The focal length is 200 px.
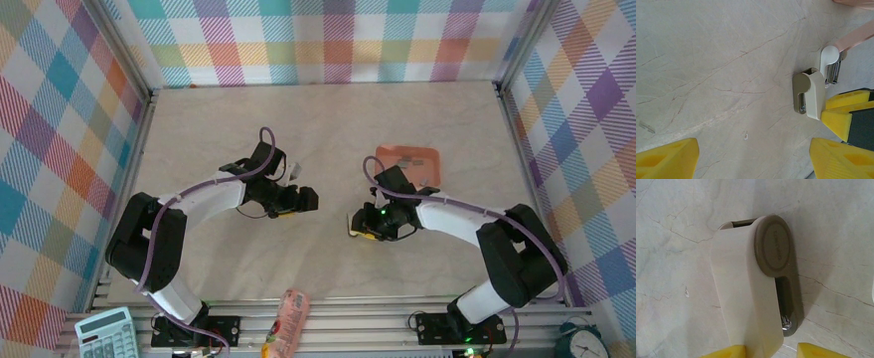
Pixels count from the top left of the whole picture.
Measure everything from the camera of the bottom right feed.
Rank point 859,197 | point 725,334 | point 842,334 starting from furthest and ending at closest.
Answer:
point 725,334
point 842,334
point 859,197

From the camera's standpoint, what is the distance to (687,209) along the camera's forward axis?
13.4 cm

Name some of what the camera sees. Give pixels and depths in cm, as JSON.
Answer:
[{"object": "pale marble table", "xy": [668, 216], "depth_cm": 15.0}]

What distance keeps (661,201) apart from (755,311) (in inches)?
4.59

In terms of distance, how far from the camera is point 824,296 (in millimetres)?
94

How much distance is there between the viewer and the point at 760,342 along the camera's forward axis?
0.275ft

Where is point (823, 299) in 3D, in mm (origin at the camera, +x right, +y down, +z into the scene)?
(34, 15, 95)

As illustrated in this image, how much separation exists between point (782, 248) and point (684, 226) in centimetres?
8.5

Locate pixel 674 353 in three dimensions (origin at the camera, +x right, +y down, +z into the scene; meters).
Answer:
(-0.098, 0.104, 0.246)

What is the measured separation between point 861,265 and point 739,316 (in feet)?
0.181

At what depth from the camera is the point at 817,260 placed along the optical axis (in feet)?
0.296

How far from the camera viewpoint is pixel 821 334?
10.3 centimetres

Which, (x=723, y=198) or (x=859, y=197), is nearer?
(x=859, y=197)

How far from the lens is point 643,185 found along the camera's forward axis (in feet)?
0.511

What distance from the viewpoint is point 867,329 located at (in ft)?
0.283

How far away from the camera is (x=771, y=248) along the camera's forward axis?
80mm

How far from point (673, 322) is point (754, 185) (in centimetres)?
17.5

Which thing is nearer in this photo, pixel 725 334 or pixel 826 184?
pixel 826 184
